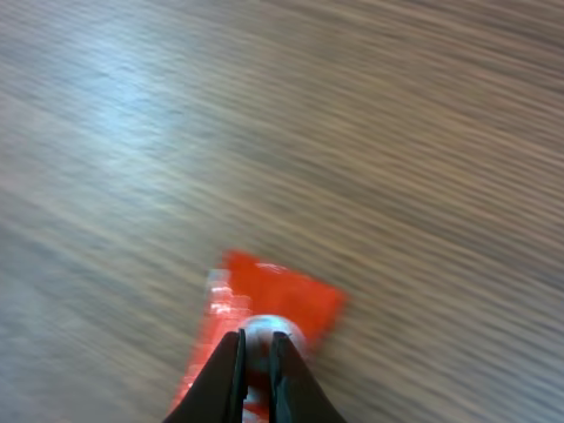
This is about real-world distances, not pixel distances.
Straight-line distance, the point at (286, 342) to the point at (380, 132): 6.7 cm.
Straight-line distance, the point at (514, 343) to the point at (472, 277): 2.0 cm.
Straight-line distance, the point at (39, 138) to the point at (232, 143): 6.8 cm.
The point at (514, 343) appears at a camera distance of 10.6 cm.
The camera sees the point at (472, 277) at a depth of 10.9 cm.
Depth-wise, of the point at (39, 138) and the point at (286, 342), the nearer is the point at (286, 342).
From the viewpoint of this photo, the point at (380, 132) is 11.5 cm away.
